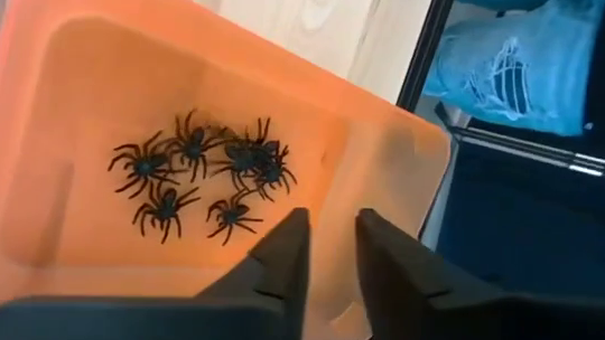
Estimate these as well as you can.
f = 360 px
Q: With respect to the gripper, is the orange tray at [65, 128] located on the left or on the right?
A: left
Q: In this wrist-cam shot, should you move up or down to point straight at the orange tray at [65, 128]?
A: up
